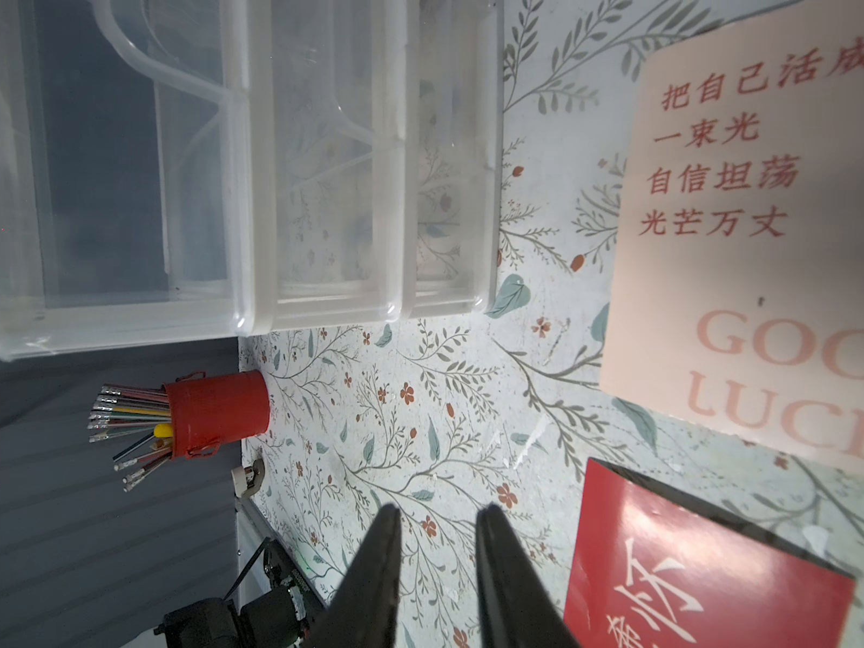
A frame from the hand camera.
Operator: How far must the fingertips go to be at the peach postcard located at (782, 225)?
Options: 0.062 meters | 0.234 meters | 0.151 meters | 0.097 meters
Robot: 0.151 meters
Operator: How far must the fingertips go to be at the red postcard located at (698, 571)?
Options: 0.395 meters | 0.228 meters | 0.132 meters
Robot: 0.132 meters
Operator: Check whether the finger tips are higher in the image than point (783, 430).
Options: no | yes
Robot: no
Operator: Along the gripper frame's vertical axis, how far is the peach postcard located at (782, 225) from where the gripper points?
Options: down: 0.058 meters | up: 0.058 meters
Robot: up: 0.058 meters
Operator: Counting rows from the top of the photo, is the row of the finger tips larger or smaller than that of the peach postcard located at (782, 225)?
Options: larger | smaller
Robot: larger
